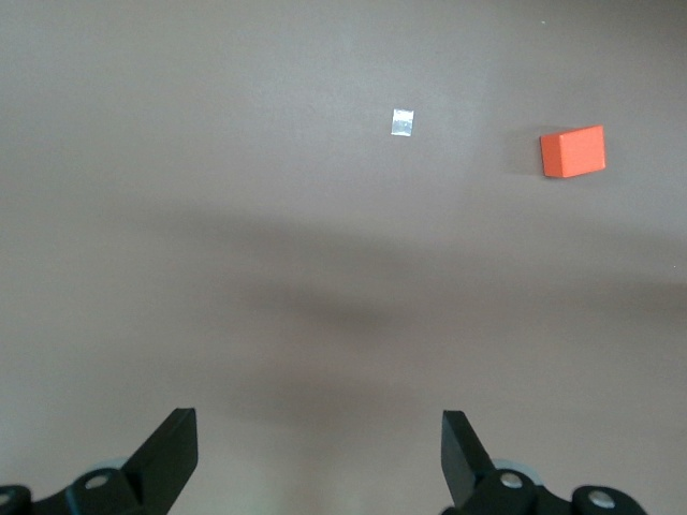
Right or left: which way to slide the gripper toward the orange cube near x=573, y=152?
right
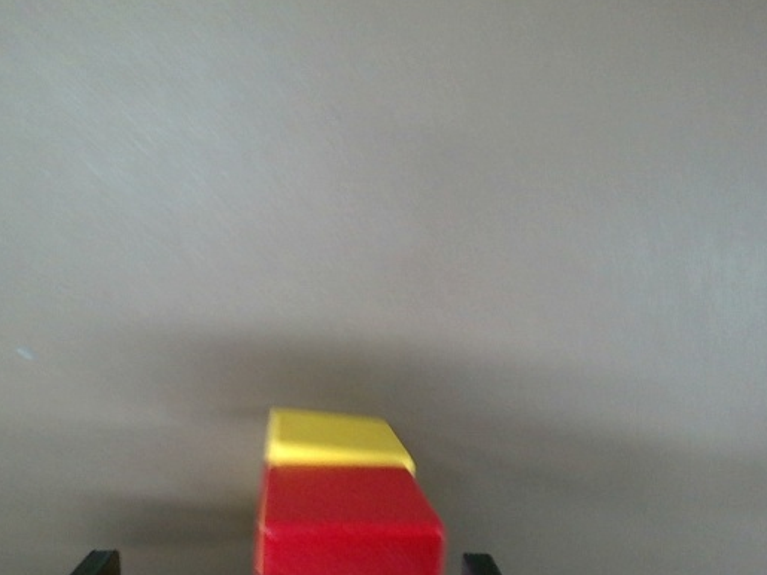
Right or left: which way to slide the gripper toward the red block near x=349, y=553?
right
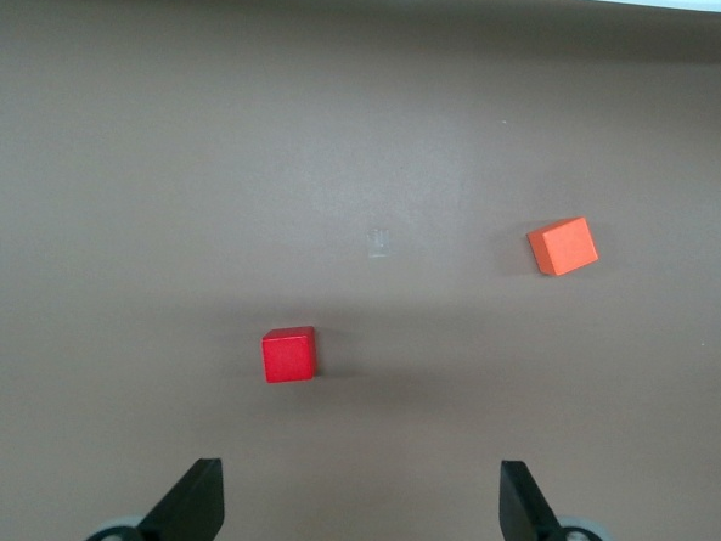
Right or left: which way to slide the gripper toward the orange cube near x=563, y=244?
right
